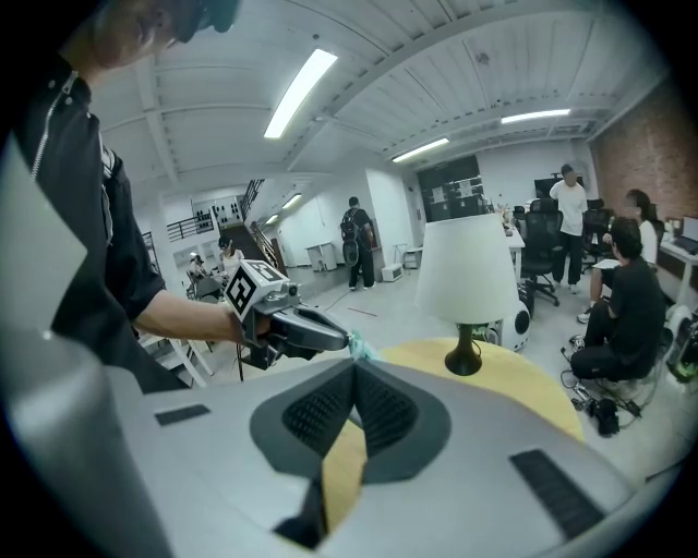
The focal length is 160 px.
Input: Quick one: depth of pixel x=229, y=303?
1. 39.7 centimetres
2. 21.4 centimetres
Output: 2
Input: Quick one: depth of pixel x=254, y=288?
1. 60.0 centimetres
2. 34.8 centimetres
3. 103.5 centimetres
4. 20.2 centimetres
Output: 4
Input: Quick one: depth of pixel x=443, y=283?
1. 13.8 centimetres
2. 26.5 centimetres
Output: 2
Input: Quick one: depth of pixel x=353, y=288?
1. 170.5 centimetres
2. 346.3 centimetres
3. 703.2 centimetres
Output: 2
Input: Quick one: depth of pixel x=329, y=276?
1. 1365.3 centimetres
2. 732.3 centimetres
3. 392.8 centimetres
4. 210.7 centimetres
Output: 3
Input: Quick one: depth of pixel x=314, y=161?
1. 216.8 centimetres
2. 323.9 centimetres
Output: 2
